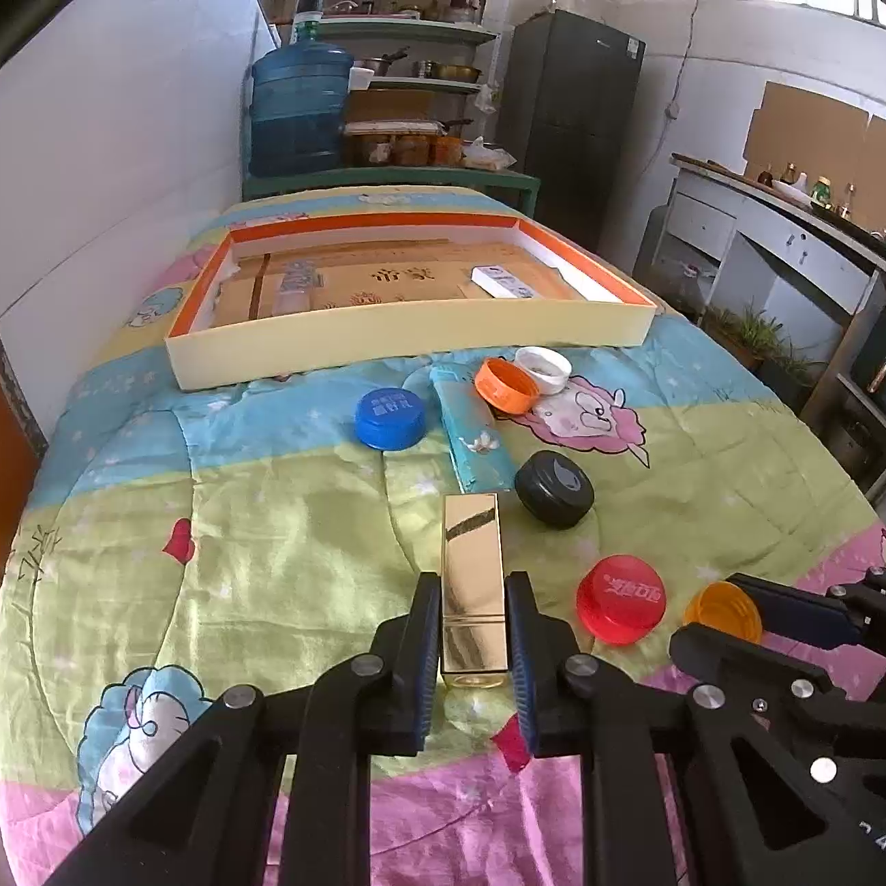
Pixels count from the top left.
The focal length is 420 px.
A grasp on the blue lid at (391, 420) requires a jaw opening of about 1.1 inches.
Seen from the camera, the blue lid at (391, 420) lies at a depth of 6.5 inches.
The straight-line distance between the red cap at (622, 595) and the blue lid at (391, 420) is 4.3 inches.
